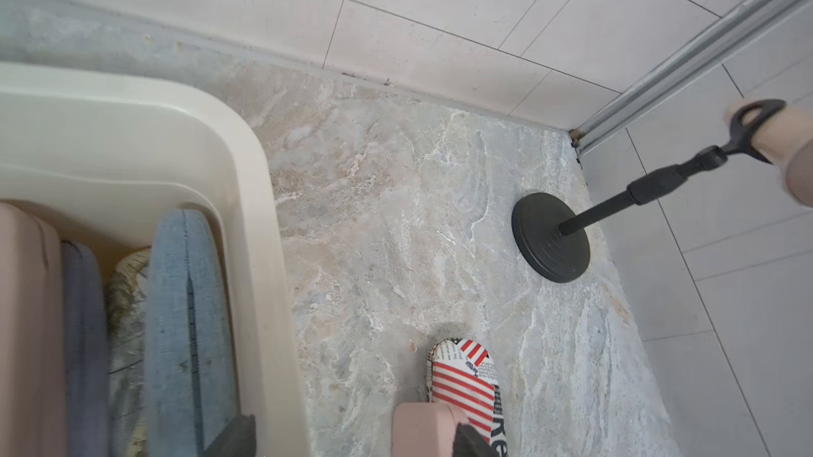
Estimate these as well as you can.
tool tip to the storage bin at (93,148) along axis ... 0.085 m
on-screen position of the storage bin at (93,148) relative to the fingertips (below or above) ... Above
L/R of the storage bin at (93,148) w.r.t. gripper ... Left
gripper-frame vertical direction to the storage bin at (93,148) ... Up
